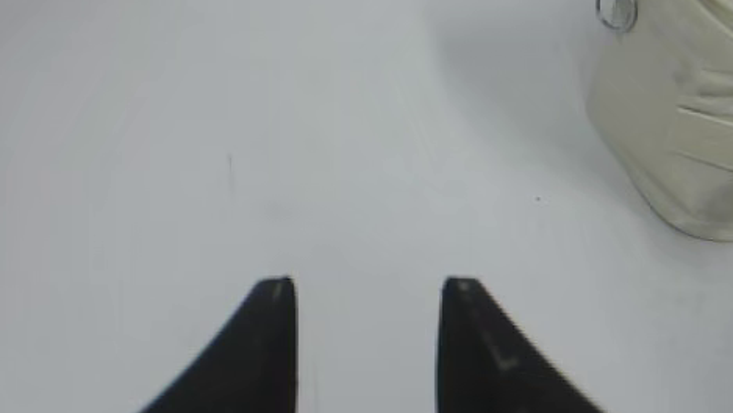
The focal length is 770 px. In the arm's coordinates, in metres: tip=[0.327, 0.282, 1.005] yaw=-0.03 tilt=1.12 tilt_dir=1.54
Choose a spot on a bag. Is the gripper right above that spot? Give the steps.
Bag: pixel (727, 83)
Going straight down, the gripper lands: below the image
Offset right in the image ≈ 0.183 m
Offset up in the image ≈ 0.218 m
Image right, in the arm's axes = (cos(yaw), sin(yaw)) = (cos(-0.03), sin(-0.03)) = (1.000, -0.030)
Image up, in the arm's axes = (-sin(yaw), cos(yaw)) = (0.030, 1.000)
Move = offset right · image right + offset up · image up = 0.183 · (1.000, -0.030) + 0.218 · (0.030, 1.000) = (0.190, 0.213) m
Target = tip + move = (0.327, 0.282) + (0.190, 0.213) = (0.517, 0.495) m
Distance to move = √(0.190² + 0.213²) = 0.285 m
Lined up (within 0.02 m)? 0.285 ≥ 0.02, so no
